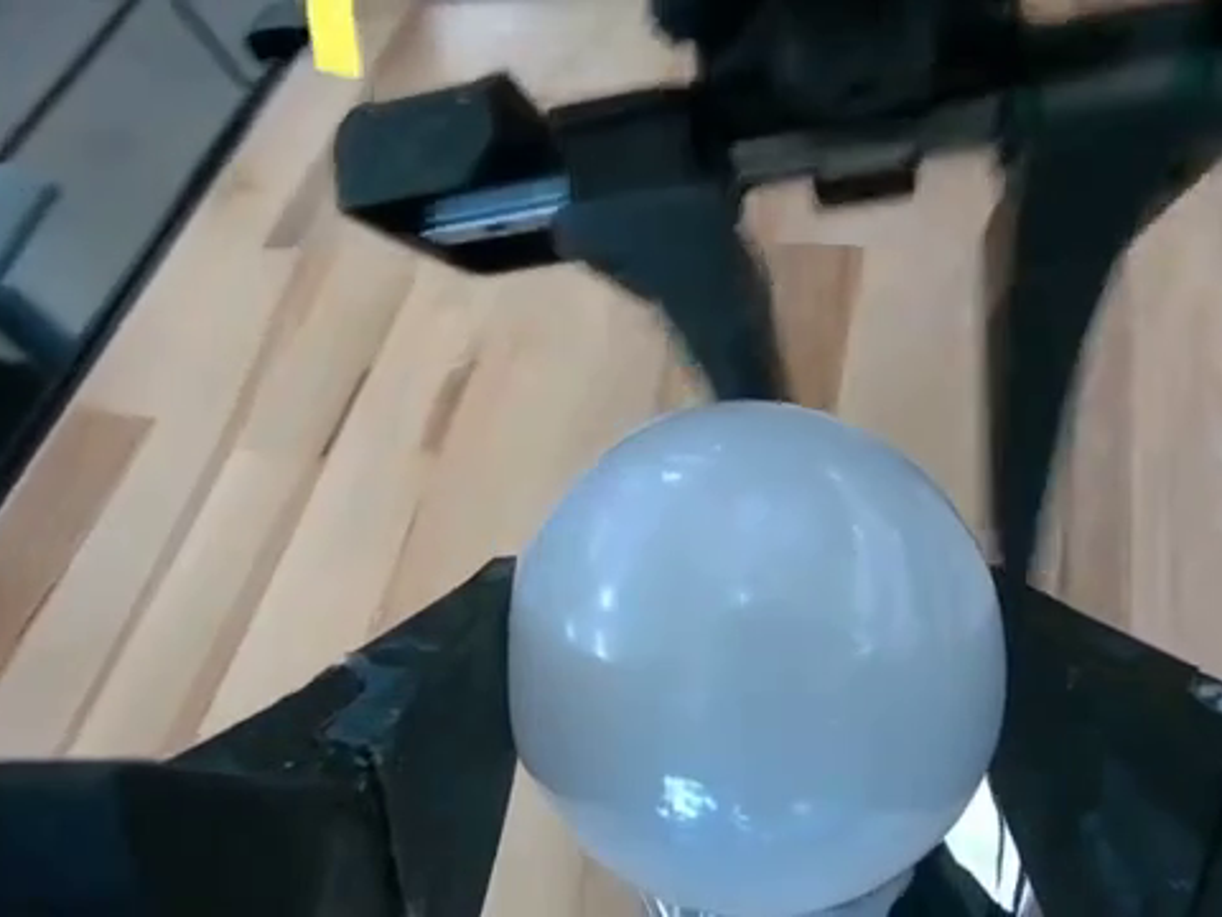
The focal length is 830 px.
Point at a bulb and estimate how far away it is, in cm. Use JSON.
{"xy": [757, 638], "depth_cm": 7.6}
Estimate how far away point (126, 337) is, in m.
0.310
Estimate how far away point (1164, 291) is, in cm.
22.8
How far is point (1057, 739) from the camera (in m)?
0.080
